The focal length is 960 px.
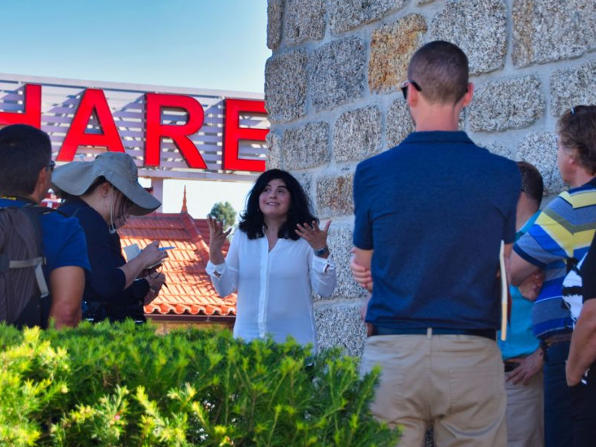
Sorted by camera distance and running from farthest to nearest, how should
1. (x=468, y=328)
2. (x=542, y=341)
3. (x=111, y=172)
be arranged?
(x=111, y=172), (x=542, y=341), (x=468, y=328)

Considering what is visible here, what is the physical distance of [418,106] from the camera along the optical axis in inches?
117

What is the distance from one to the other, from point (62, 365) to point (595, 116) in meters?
1.97

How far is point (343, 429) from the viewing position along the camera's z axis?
2238 millimetres

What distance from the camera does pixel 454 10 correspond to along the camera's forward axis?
411 centimetres

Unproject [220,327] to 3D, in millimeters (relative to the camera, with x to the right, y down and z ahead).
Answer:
(-270, 361, 3348)

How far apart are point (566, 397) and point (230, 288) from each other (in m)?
2.01

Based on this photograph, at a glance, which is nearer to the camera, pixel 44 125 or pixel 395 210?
pixel 395 210

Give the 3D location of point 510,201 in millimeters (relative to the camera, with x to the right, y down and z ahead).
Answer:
(633, -65, 2849)

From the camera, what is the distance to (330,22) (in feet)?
15.9

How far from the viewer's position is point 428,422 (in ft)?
9.66

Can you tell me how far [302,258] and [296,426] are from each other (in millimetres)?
2397

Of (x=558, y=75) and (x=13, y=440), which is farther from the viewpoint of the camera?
(x=558, y=75)

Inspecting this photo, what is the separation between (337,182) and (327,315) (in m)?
0.66

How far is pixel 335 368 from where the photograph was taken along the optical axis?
7.87 feet

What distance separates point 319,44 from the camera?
4932 millimetres

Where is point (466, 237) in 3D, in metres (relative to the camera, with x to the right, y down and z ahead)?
(0.49, 0.04, 2.78)

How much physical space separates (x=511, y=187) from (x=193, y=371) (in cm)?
115

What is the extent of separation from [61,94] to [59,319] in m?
19.3

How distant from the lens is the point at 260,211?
4.78 m

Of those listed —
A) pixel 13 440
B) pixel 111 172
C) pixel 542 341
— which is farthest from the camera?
pixel 111 172

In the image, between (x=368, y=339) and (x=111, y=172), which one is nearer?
(x=368, y=339)

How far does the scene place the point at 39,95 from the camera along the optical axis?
2156cm
